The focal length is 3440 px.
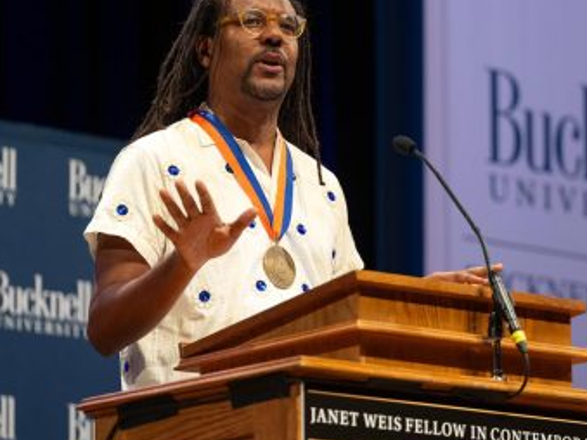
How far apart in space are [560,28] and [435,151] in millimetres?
907

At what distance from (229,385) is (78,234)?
3333mm

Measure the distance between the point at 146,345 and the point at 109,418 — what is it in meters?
0.40

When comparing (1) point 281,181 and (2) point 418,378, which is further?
(1) point 281,181

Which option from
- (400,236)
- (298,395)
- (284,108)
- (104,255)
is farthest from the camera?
(400,236)

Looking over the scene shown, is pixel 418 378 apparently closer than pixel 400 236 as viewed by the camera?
Yes

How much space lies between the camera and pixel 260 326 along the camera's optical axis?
411 centimetres

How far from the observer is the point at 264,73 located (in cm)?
483

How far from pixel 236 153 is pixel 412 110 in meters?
3.67

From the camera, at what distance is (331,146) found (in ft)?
28.4

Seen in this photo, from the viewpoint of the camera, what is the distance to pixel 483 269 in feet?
13.9

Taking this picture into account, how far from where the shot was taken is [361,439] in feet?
12.4

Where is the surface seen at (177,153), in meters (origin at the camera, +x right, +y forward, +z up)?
(-0.16, 4.80, 0.09)

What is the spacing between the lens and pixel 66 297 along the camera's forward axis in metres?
7.04

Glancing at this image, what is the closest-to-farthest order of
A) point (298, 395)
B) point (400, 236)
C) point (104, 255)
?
point (298, 395) < point (104, 255) < point (400, 236)

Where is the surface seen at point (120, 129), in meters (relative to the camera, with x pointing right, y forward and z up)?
(-0.41, 8.13, 0.21)

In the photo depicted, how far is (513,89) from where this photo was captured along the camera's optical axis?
8902 mm

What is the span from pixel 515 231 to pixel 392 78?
1.73 feet

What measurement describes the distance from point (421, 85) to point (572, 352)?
169 inches

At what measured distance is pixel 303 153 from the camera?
522 cm

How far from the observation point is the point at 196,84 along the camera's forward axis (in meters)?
5.19

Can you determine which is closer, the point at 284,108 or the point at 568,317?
the point at 568,317

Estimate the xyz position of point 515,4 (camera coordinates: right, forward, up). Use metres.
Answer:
(0.58, 9.01, 0.57)
